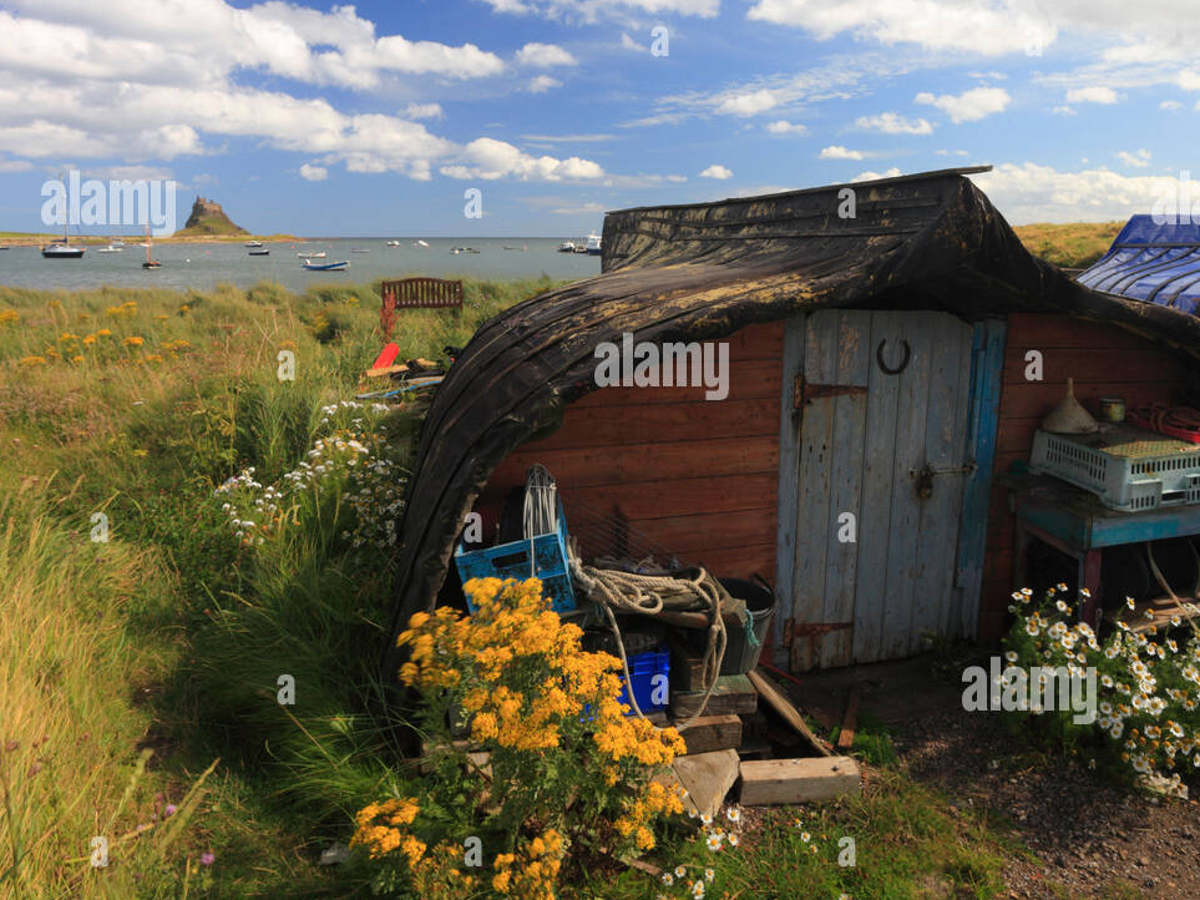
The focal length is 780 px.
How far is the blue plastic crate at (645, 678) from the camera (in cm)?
403.1
